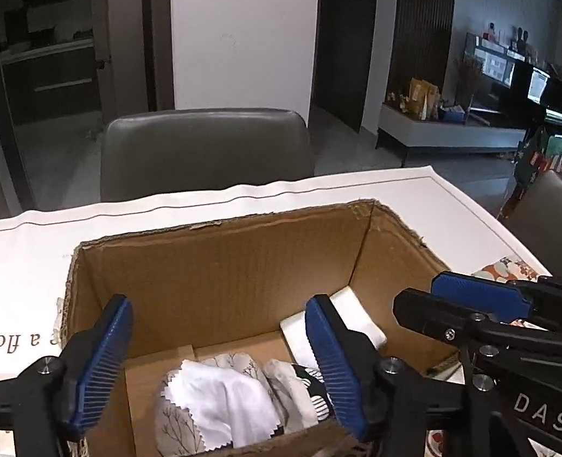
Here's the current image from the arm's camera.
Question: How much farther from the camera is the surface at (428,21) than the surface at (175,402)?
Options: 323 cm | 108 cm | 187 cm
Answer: 187 cm

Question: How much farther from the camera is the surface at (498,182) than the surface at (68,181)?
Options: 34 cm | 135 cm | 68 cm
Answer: 68 cm

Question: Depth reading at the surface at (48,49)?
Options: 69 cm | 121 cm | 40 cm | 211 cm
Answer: 211 cm

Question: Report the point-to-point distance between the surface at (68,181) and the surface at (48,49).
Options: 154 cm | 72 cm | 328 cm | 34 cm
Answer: 154 cm

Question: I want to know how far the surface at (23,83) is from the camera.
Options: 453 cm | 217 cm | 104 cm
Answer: 217 cm

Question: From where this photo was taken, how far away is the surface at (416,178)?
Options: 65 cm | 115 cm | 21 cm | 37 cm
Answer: 65 cm

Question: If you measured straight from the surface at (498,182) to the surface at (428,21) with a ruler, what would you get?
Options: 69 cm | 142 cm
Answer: 142 cm

